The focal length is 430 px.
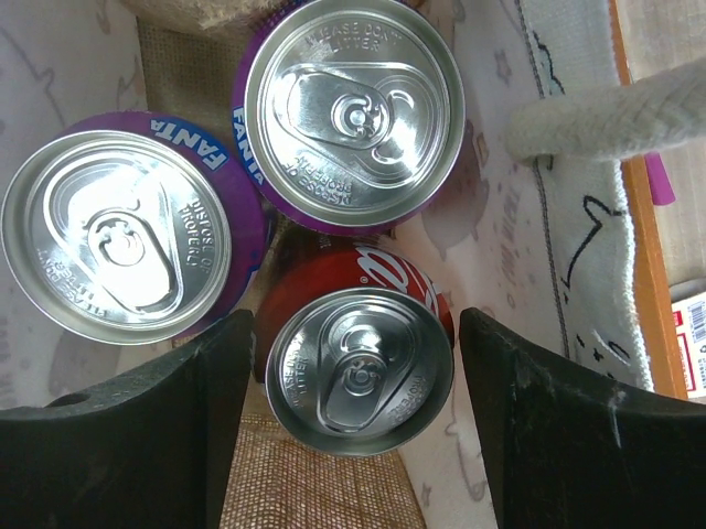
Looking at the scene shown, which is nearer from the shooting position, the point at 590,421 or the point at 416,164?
the point at 590,421

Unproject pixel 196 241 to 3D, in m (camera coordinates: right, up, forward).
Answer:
(-0.041, 0.007, 0.107)

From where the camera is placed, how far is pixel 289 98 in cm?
10.0

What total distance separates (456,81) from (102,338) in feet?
0.359

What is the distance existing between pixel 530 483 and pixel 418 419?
0.043 m

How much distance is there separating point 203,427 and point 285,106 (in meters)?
0.077

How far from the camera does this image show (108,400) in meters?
0.073

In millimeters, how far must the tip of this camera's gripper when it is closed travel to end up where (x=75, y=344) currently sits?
101

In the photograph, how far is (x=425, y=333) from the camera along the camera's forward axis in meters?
0.119

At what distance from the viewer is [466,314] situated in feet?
0.461

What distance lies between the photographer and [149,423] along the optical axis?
0.075 metres

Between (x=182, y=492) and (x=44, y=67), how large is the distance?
117 mm

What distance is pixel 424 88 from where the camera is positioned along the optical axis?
0.102m

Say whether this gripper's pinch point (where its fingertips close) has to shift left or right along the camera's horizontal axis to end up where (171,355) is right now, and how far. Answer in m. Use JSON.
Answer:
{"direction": "left", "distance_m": 0.043}

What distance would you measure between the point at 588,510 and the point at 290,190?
0.088 metres

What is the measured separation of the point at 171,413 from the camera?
0.083 metres

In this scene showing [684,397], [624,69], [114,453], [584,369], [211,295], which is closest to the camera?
[114,453]

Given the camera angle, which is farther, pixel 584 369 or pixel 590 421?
pixel 584 369

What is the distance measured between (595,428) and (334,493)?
12.5 centimetres

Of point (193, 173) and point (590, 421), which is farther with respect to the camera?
point (193, 173)

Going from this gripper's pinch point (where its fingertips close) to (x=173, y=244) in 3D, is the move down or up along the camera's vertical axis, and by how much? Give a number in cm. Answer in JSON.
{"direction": "up", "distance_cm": 2.2}

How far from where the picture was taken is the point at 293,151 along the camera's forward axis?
10.3cm

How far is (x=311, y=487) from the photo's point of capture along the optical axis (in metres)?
0.161

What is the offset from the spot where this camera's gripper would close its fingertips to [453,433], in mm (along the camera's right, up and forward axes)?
(60, -88, 124)

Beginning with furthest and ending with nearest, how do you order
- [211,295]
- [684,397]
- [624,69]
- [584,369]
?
[684,397] > [624,69] > [211,295] > [584,369]

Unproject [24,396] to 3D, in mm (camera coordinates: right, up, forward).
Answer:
(-101, -38, 129)

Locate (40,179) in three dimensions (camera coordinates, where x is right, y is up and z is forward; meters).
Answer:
(-0.074, 0.021, 0.099)
